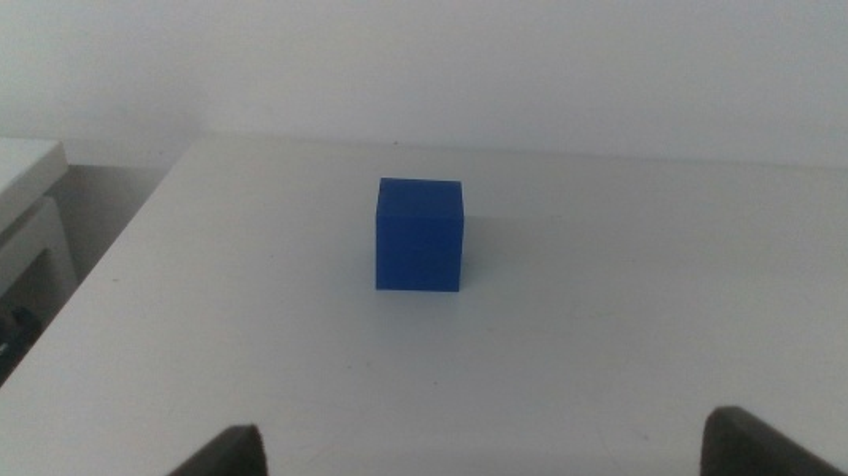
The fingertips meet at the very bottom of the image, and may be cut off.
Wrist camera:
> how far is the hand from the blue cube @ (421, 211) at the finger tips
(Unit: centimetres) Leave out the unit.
30.5
